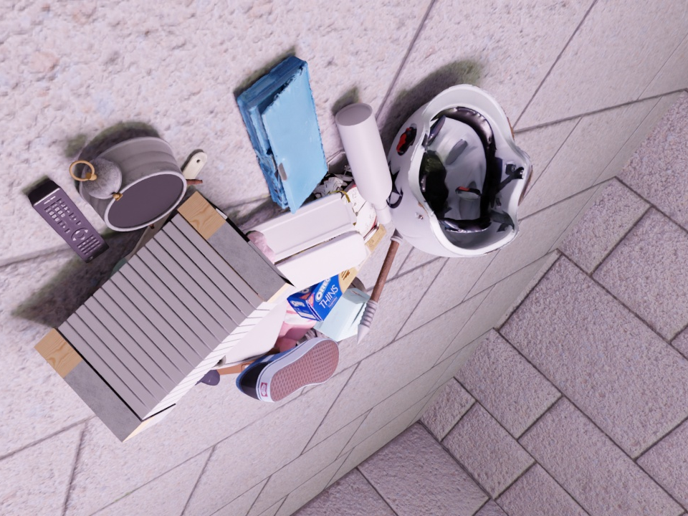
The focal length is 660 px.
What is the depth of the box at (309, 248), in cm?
94.4
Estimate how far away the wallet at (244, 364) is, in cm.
119.8
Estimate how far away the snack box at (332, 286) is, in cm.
107.9
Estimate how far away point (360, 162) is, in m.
0.916
